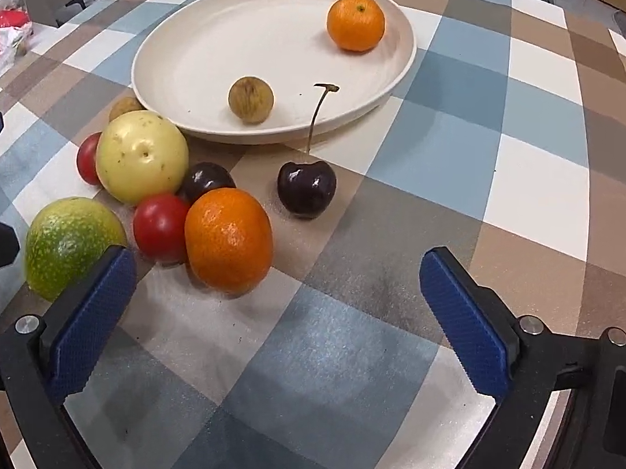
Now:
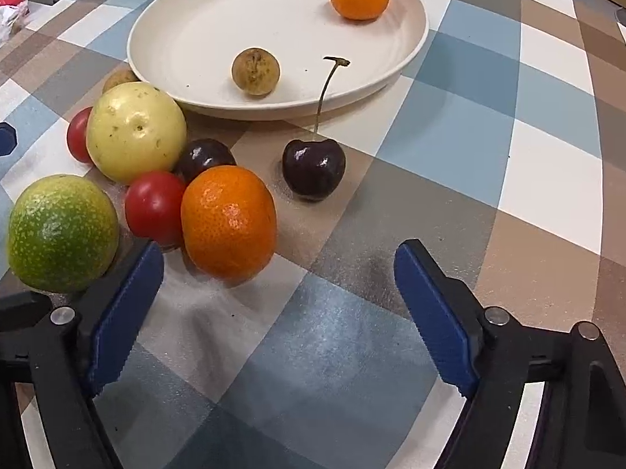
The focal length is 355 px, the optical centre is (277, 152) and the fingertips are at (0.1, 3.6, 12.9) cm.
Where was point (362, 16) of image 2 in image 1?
[359, 47]
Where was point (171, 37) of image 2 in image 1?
[173, 64]
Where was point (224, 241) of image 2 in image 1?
[223, 257]
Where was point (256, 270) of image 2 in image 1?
[254, 283]
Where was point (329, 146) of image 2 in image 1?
[320, 168]
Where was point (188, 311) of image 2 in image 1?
[193, 321]
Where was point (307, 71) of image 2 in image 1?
[301, 95]
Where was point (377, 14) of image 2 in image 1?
[372, 45]
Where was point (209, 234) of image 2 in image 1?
[210, 251]
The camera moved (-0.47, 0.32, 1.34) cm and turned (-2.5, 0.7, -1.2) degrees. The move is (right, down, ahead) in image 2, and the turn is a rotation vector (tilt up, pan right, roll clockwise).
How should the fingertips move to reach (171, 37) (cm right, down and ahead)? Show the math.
Same point in image 1: (173, 64)
Lens distortion: small
With the camera's turn undone = (173, 64) rotated by (2.5, -0.7, 1.2) degrees = (169, 45)
Shift in y = 45 - 37 = 8 px, too small to triangulate
Estimated depth ≈ 26.6 cm
Right of the camera ≈ -8.5 cm
Down from the camera ≈ -9.3 cm
From the fingertips = (right, down, depth) - fingertips = (-8.5, -9.3, 26.6) - (0.1, 3.6, 12.9) = (-8.6, -12.9, 13.7) cm
Is that point where the fingertips would close? no
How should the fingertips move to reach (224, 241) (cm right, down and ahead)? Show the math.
Same point in image 1: (223, 257)
Lens distortion: small
With the camera's turn undone = (223, 257) rotated by (2.5, -0.7, 1.2) degrees = (217, 239)
Shift in x = 217 - 224 = -7 px, too small to triangulate
Estimated depth ≈ 12.6 cm
Right of the camera = (x - centre x) × depth / focal length = (224 - 277) × 12.6 / 355 = -1.9 cm
Down from the camera = (y - centre y) × depth / focal length = (241 - 152) × 12.6 / 355 = 3.2 cm
From the fingertips = (right, down, depth) - fingertips = (-1.9, 3.2, 12.6) - (0.1, 3.6, 12.9) = (-2.0, -0.4, -0.3) cm
Is that point where the fingertips would close? maybe
